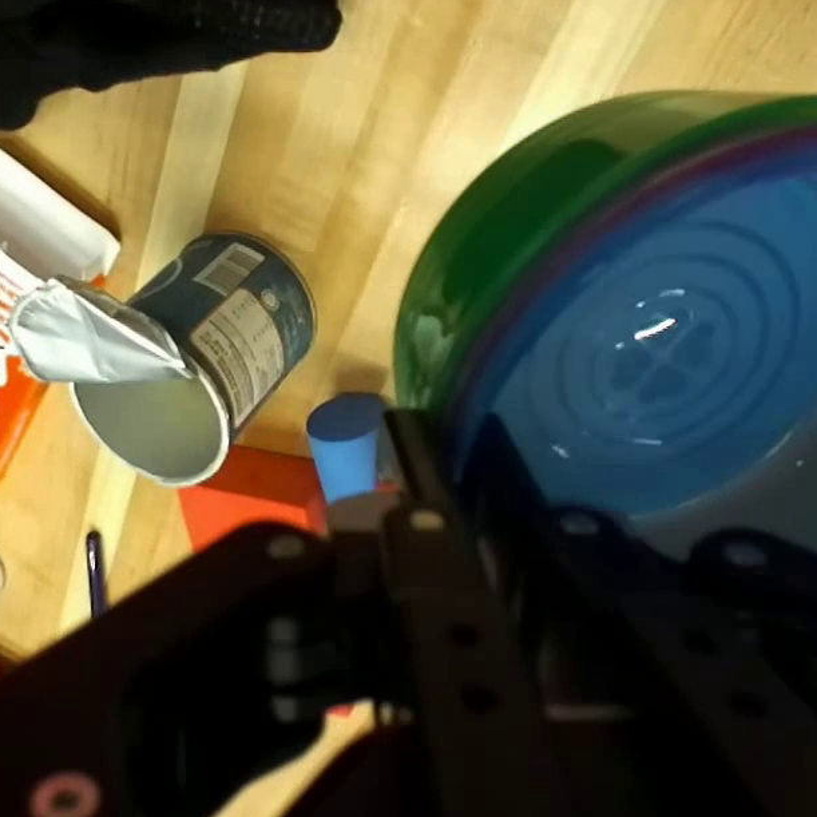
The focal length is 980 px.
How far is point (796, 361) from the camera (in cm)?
20.9
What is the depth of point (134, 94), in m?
0.429
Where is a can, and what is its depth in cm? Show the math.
Location: (226, 296)
Opposite edges: (119, 455), (276, 251)
Size in the image = √((276 − 119)² + (455 − 251)²) = 257 px
True size ≈ 11.3 cm
Depth = focal length × true size / size in the image = 980 × 11.3 / 257 = 43.1 cm
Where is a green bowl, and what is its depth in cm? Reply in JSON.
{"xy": [589, 155], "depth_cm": 16.1}
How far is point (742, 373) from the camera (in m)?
0.212
